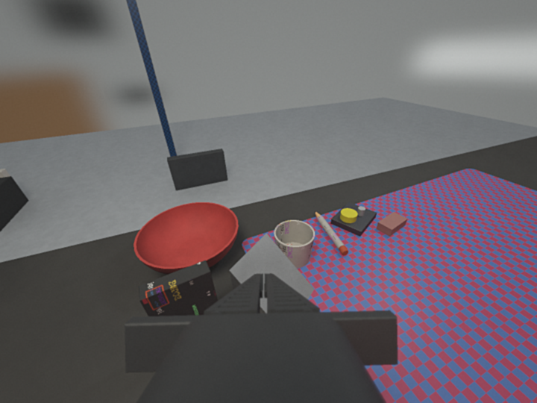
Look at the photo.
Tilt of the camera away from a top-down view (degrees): 57°
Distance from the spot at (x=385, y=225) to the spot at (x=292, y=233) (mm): 168 mm
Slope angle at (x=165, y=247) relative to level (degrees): 35°
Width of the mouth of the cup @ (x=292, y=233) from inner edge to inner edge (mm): 57 mm
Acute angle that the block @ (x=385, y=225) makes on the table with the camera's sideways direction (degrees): 35°
